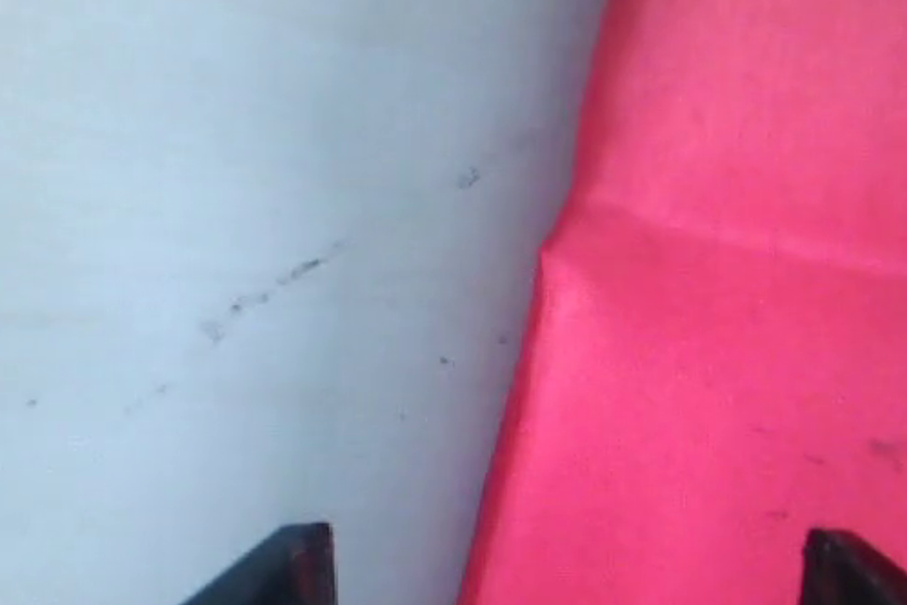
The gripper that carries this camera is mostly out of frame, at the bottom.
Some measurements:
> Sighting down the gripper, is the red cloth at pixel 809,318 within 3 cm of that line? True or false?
False.
